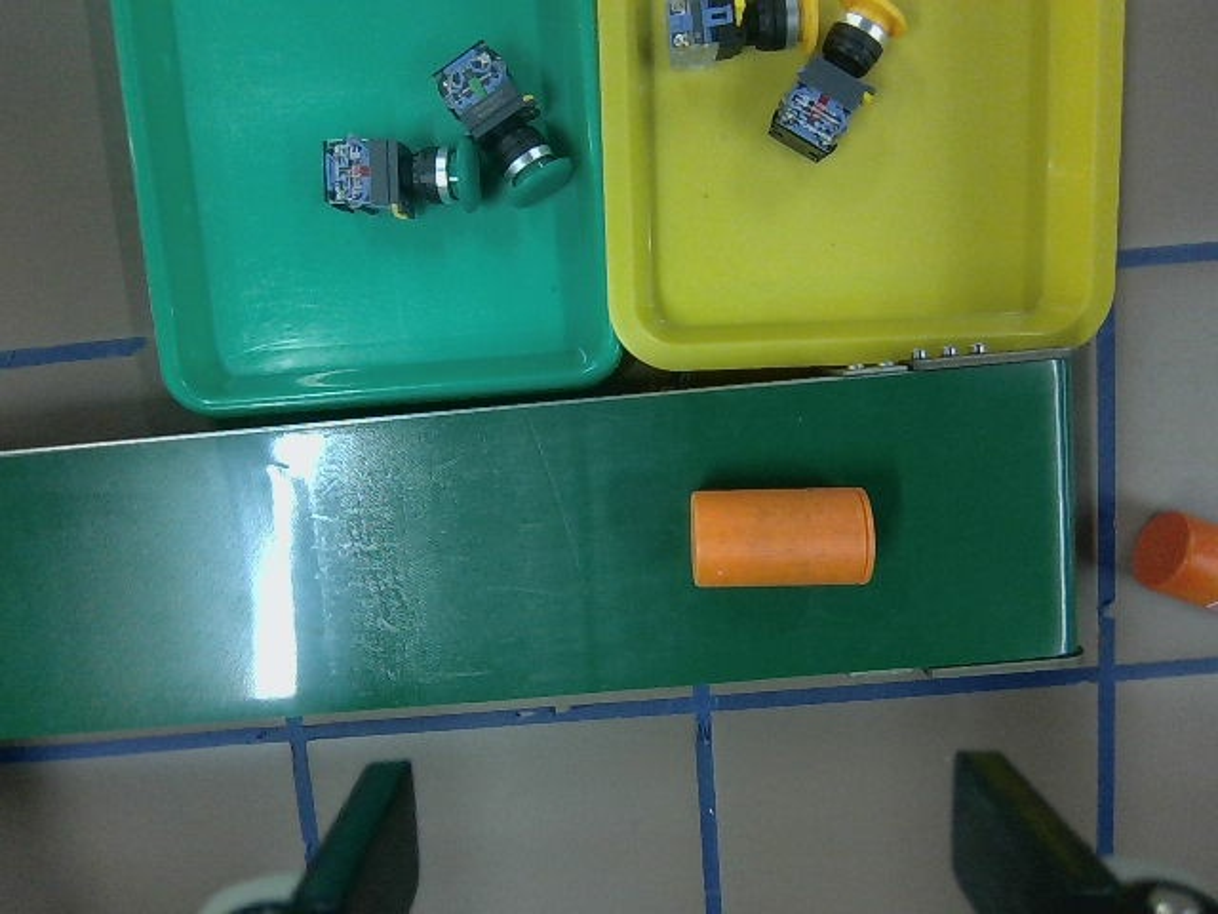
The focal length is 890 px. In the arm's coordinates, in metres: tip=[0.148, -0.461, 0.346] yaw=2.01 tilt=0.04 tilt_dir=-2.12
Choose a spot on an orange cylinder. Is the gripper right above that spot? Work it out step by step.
Orange cylinder: pixel (754, 537)
Spot straight below the gripper: (652, 530)
Gap right in the image ≈ 0.047 m
Gap up in the image ≈ 0.001 m
Image right, in the arm's axes = (cos(yaw), sin(yaw)) = (cos(2.01), sin(2.01)) = (-0.425, 0.905)
Image up, in the arm's axes = (-sin(yaw), cos(yaw)) = (-0.905, -0.425)
Move = gap right · image right + gap up · image up = 0.047 · (-0.425, 0.905) + 0.001 · (-0.905, -0.425) = (-0.021, 0.042) m
Goal = tip + move = (0.148, -0.461) + (-0.021, 0.042) = (0.127, -0.419) m
Length of the move = √((-0.021)² + 0.042²) = 0.047 m
Lined up (within 0.02 m)? 0.047 ≥ 0.02, so no
